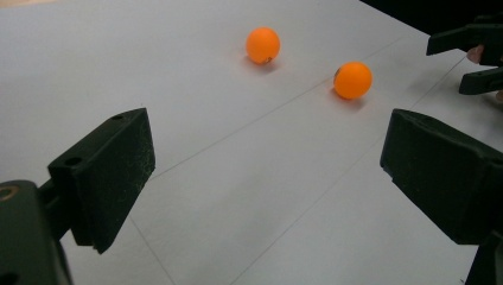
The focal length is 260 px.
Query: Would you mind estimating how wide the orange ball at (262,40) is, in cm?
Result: 3.8cm
